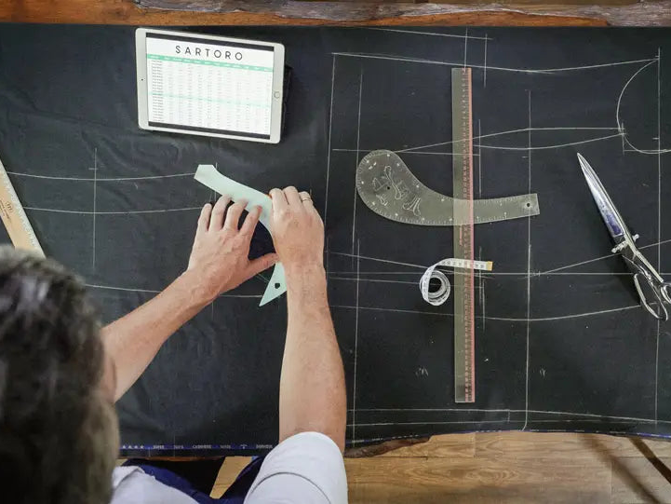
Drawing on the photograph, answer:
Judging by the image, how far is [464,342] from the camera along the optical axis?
4.08 ft

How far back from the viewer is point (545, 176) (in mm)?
1262

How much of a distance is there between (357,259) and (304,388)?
33 cm

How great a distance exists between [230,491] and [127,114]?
86 centimetres

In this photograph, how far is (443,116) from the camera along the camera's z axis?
1.28 m

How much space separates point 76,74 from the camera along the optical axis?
1304 mm

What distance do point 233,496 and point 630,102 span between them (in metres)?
1.22

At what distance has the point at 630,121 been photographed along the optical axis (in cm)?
126

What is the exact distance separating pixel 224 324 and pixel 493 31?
905 mm

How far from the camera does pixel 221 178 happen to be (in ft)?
4.21

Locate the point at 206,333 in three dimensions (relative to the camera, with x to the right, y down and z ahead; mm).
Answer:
(-290, 182, 1263)

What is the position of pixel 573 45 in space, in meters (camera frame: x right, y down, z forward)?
(0.54, -0.47, 1.26)

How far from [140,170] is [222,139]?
20 centimetres

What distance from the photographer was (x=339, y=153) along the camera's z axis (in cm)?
128

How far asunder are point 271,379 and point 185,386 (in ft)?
0.63

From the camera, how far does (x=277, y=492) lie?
0.83 meters

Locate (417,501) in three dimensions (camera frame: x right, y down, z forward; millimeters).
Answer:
(200, 607, 1359)

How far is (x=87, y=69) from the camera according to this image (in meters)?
1.30
